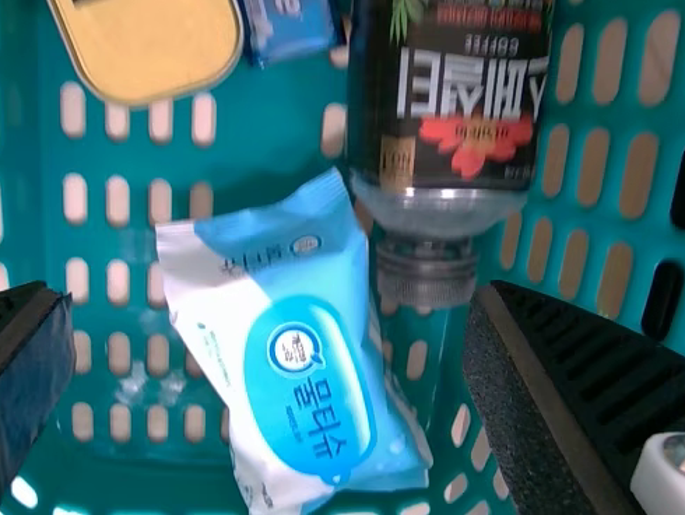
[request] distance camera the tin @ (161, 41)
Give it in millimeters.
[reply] 171
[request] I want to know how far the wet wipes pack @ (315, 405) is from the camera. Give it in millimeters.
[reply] 210
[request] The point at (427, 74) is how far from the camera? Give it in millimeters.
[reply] 174
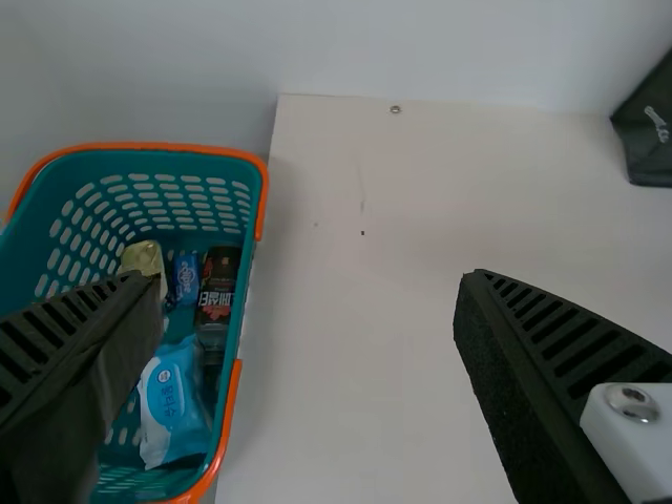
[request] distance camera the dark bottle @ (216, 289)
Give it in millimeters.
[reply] 538
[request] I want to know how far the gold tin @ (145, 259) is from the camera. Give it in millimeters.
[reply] 578
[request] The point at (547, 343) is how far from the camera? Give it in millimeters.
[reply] 82
